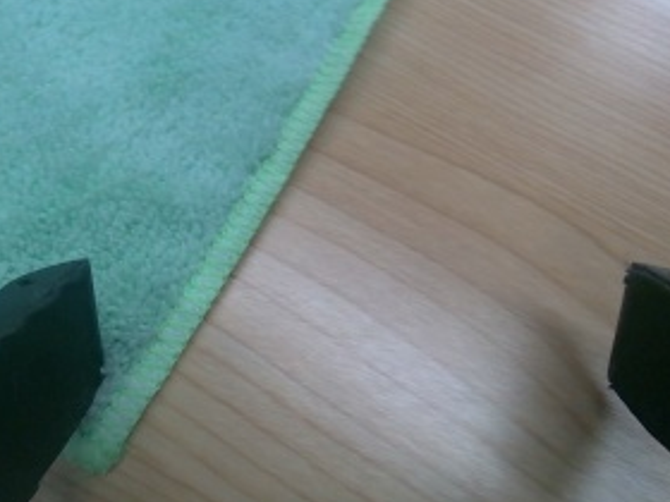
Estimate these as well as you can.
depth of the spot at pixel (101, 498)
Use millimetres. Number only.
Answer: 87
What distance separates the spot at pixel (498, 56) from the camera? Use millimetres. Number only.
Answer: 134
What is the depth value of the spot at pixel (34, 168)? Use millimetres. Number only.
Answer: 110
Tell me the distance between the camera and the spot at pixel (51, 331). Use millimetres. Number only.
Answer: 68
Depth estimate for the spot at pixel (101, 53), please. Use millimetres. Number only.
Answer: 123
